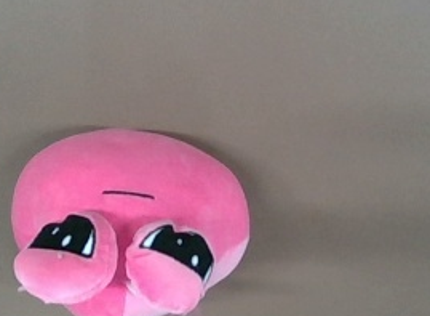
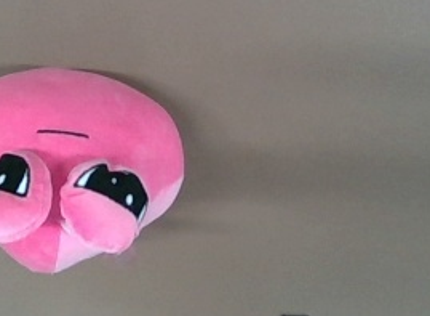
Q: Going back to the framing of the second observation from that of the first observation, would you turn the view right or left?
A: Right.
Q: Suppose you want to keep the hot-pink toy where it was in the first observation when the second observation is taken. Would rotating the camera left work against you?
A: No.
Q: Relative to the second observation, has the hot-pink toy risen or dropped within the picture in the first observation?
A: Dropped.
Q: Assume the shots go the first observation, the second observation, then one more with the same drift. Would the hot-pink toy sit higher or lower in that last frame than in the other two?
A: Higher.
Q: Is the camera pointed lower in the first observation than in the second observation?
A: No.
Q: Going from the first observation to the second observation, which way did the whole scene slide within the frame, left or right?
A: Left.
